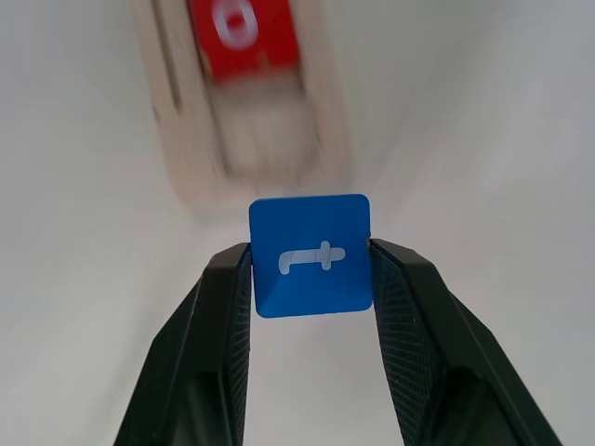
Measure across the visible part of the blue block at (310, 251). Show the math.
True size ≈ 3.1 cm
Edges: (308, 197), (314, 314)
Size in the image = √((314 - 308)² + (314 - 197)²) = 117 px
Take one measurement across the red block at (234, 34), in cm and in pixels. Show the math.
True size ≈ 3.1 cm
Edges: (197, 41), (293, 25)
Size in the image = √((293 - 197)² + (41 - 25)²) = 97 px
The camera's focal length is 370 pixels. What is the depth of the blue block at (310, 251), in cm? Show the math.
Distance from the camera = focal length × true size / size in the image = 370 × 3.1 / 117 = 9.8 cm
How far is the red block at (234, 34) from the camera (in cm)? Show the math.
Distance from the camera = focal length × true size / size in the image = 370 × 3.1 / 97 = 11.8 cm
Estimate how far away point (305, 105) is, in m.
0.129
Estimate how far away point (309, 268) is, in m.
0.096
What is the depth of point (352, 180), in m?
0.134
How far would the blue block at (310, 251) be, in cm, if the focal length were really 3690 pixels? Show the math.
Distance from the camera = focal length × true size / size in the image = 3690 × 3.1 / 117 = 97.8 cm
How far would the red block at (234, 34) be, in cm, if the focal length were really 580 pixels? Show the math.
Distance from the camera = focal length × true size / size in the image = 580 × 3.1 / 97 = 18.5 cm
